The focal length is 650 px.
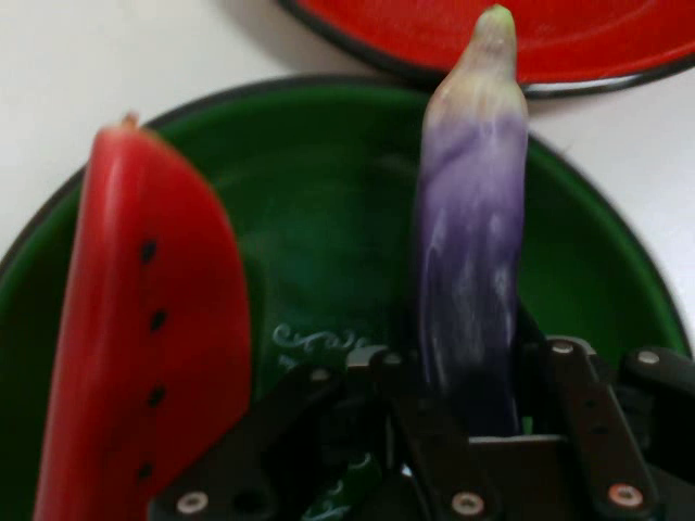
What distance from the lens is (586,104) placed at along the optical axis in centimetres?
26.5

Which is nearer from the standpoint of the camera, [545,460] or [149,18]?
[545,460]

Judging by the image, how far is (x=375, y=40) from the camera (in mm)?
225

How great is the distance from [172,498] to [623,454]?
0.07 m

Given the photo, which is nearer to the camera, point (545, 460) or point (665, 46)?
point (545, 460)

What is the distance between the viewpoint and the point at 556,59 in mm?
236

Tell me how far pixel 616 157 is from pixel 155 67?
18.1 cm

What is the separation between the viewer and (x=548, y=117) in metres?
0.26

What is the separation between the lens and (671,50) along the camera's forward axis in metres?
0.23

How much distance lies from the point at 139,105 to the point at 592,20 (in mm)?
170

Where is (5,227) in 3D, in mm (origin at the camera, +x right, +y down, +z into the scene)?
(-120, -11, 233)

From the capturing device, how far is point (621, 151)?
0.864 ft

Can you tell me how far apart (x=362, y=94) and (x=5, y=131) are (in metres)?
0.13

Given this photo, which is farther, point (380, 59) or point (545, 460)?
point (380, 59)

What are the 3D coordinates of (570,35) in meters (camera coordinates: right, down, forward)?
(0.082, -0.083, 0.245)

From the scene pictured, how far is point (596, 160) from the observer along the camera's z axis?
10.33 inches

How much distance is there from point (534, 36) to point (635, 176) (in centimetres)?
6.9

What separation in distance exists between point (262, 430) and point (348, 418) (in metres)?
0.03

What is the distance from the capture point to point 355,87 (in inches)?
8.90

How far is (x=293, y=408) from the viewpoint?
0.428ft

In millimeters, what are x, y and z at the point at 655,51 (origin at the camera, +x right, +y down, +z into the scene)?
(108, -73, 232)
